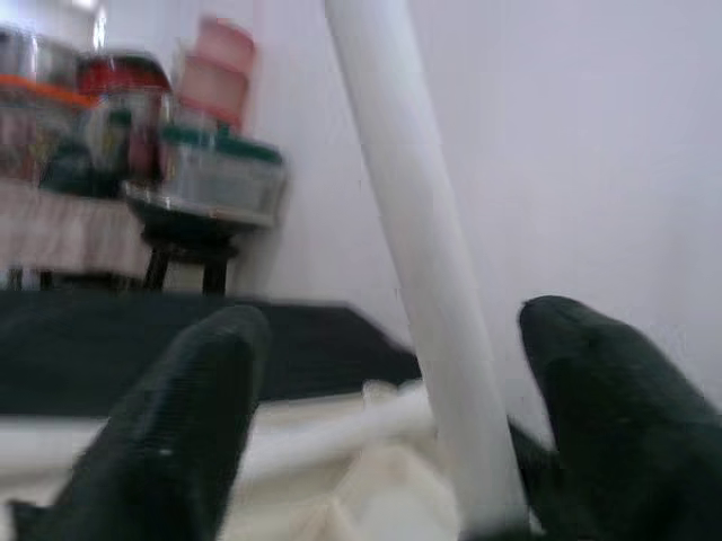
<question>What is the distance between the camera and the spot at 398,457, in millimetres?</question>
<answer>446</answer>
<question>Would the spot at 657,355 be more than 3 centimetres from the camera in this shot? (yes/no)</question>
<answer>yes</answer>
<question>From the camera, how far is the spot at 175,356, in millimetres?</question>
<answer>73</answer>
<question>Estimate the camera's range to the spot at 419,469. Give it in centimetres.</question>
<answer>44.6</answer>
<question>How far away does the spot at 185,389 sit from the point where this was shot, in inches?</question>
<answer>2.6</answer>
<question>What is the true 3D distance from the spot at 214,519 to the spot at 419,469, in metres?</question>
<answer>0.416</answer>
